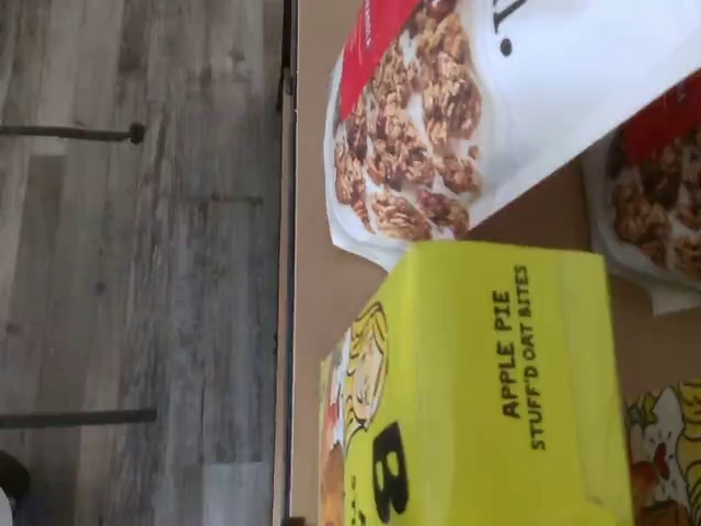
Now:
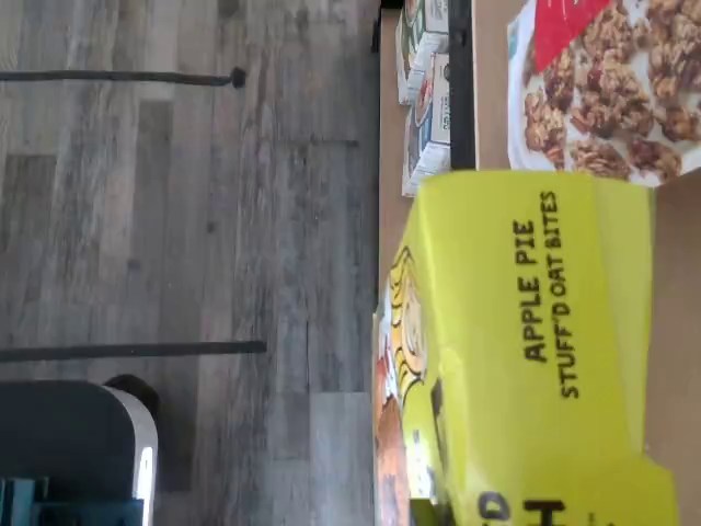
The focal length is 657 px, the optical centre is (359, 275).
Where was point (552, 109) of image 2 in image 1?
[353, 159]
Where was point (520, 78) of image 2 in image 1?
[332, 127]
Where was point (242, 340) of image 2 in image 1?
[130, 408]
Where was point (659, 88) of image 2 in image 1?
[433, 134]
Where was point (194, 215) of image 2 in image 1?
[82, 274]
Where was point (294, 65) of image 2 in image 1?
[196, 121]
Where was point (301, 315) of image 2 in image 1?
[197, 379]
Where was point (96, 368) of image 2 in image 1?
out of view
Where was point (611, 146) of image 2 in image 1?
[405, 199]
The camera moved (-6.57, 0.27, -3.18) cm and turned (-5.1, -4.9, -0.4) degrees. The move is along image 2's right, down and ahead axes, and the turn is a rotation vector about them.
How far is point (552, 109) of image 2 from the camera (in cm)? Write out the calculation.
Same point in image 1: (353, 159)
Lens distortion: small
Corrected for the turn = (353, 159) rotated by (5.1, 4.9, 0.4) degrees = (411, 97)
Disparity in x = 411 - 552 = -141 px
Pixels from centre = 411 - 359 = 52 px
Depth = (focal length × move right - pixels from centre × move ahead) / disparity = (657 × (-6.57) - 52 × (-3.18)) / (-141) = (-4316.49 - (-165.36)) / (-141) = -4151.13 / (-141) = 29.4 cm
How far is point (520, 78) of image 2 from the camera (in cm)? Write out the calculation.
Same point in image 1: (332, 127)
Lens distortion: small
Corrected for the turn = (332, 127) rotated by (5.1, 4.9, 0.4) degrees = (390, 64)
Disparity in x = 390 - 520 = -130 px
Pixels from centre = 390 - 359 = 31 px
Depth = (focal length × move right - pixels from centre × move ahead) / disparity = (657 × (-6.57) - 31 × (-3.18)) / (-130) = (-4316.49 - (-98.58)) / (-130) = -4217.91 / (-130) = 32.4 cm
